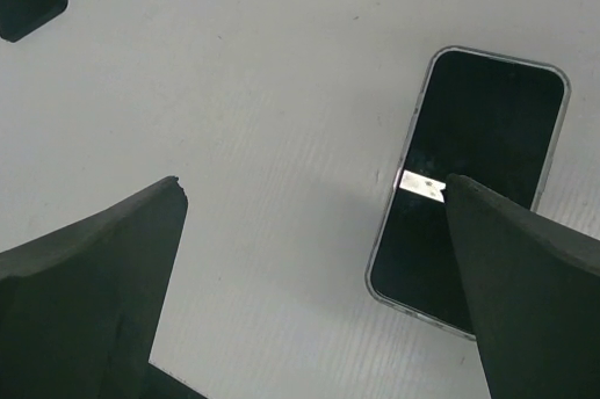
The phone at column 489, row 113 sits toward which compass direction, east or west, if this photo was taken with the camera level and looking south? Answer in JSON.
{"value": "west"}
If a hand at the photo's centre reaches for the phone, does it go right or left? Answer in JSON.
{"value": "right"}
